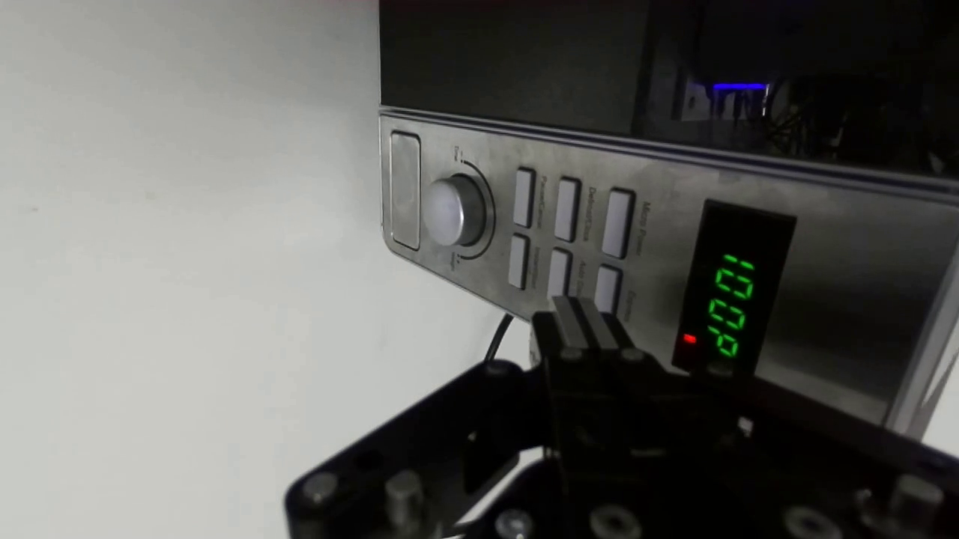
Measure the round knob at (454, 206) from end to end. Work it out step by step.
True size ≈ 3.0 cm
Endpoints: (450, 177), (460, 245)
Size in pixels = √((460 - 450)² + (245 - 177)²) = 69 px
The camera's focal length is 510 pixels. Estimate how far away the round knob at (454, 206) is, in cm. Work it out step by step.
Distance from the camera = focal length · true size / size in pixels = 510 · 3.0 / 69 = 22.2 cm
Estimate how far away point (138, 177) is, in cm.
22.3
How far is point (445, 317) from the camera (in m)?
0.369
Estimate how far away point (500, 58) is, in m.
0.201
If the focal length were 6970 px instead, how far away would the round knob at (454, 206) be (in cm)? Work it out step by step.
Distance from the camera = focal length · true size / size in pixels = 6970 · 3.0 / 69 = 303.0 cm
